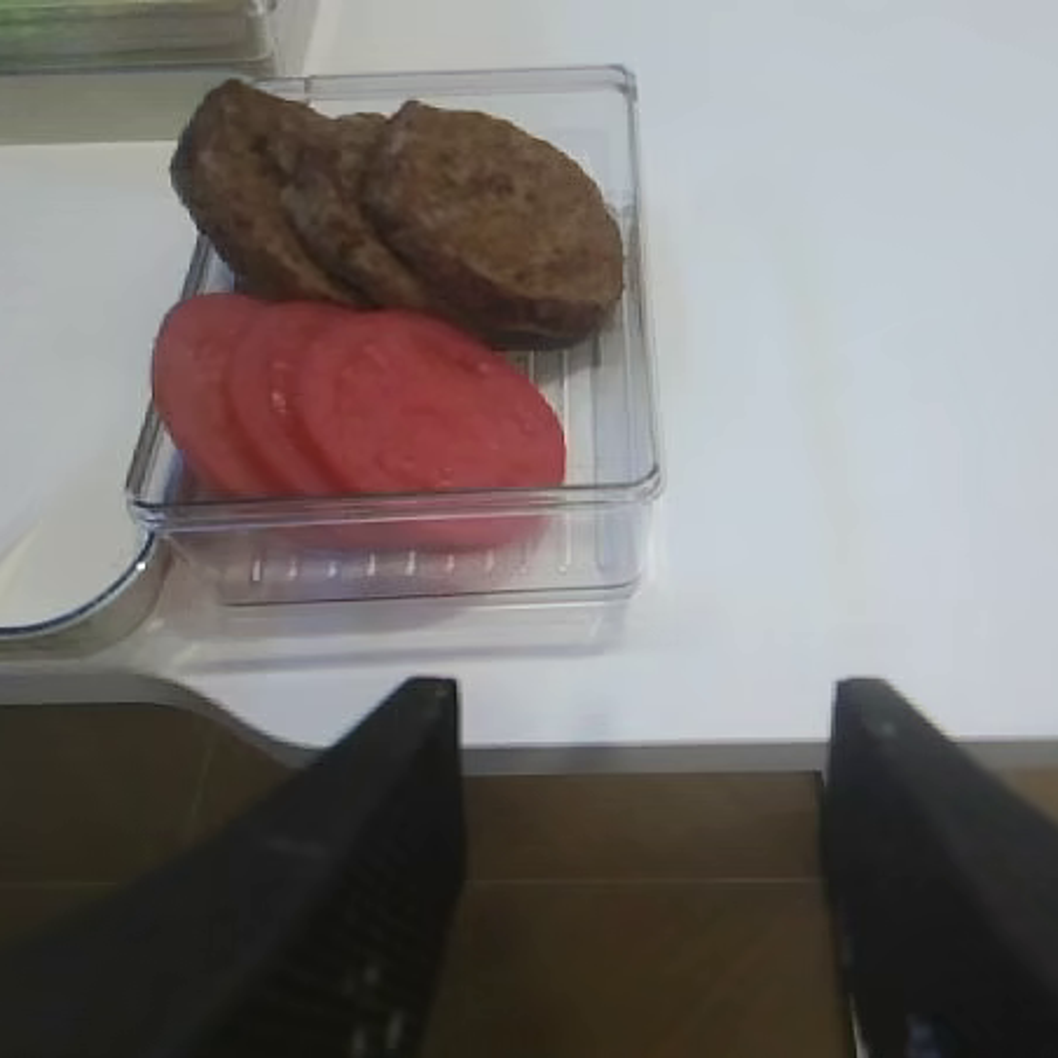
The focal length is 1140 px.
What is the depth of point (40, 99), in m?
0.442
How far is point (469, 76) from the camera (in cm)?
39.3
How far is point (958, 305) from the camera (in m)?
0.398
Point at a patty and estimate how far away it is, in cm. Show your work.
Position in the image: (497, 221)
Edge pixels: (384, 129), (606, 312)
Span in the image = √((606 - 384)² + (312 - 129)²) = 288 px
Physical span ≈ 8.9 cm
Distance from the camera = focal length · physical span / span in the image = 1140 · 8.9 / 288 = 35.2 cm
